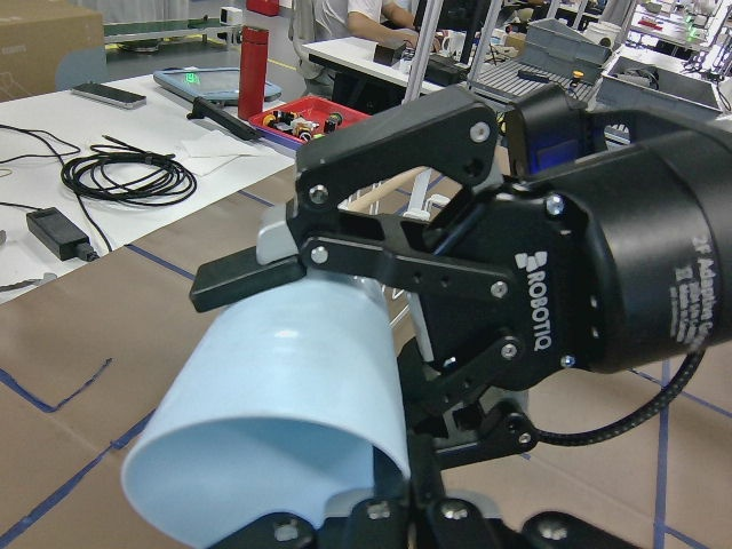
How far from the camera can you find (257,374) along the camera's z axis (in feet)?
0.43

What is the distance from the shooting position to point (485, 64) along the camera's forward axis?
2.20m

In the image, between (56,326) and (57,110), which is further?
(57,110)

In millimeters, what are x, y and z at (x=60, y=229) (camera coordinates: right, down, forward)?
(-466, -72, 799)

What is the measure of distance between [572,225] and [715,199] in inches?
1.55

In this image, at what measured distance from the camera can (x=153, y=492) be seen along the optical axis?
14.5cm

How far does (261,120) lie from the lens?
1.32m

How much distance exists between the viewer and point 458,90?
155mm

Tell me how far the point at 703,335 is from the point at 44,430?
20.59 inches

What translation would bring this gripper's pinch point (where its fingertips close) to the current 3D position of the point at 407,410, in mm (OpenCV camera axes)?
(1, -10, 29)

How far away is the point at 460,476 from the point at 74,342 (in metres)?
0.43

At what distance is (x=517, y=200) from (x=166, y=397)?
0.11 metres

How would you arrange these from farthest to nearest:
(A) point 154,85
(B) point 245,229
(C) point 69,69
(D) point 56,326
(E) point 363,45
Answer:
(C) point 69,69
(E) point 363,45
(A) point 154,85
(B) point 245,229
(D) point 56,326

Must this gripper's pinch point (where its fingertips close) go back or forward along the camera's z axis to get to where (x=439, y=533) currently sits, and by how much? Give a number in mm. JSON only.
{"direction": "back", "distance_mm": 54}

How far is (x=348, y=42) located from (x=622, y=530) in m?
2.26

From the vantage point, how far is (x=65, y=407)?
1.648ft

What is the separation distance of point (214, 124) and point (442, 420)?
124.6 centimetres

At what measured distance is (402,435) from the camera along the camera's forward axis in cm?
14.3

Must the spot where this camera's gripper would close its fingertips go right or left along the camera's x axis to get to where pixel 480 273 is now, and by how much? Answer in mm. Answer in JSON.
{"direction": "right", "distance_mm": 21}

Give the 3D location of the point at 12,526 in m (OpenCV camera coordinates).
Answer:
(-0.277, 0.194, 0.408)

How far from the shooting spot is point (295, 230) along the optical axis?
0.16 meters

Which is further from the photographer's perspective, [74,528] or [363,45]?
[363,45]

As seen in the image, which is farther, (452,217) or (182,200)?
(182,200)

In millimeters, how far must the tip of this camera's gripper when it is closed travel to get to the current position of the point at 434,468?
26

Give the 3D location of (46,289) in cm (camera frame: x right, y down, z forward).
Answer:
(-38.0, 1.5, 62.3)

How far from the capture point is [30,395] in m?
0.51

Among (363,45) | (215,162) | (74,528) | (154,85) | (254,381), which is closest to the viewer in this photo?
(254,381)
